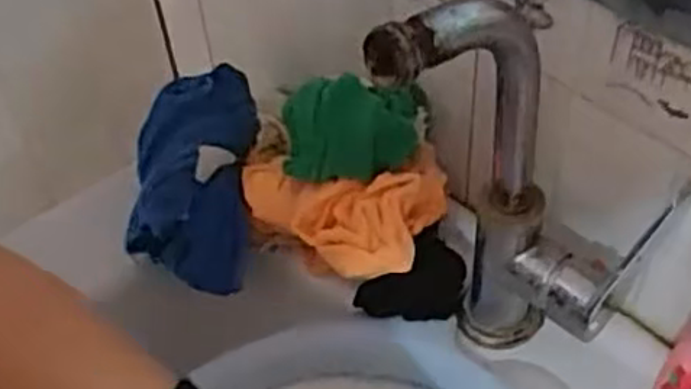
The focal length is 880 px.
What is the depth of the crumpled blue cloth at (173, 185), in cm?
60.2
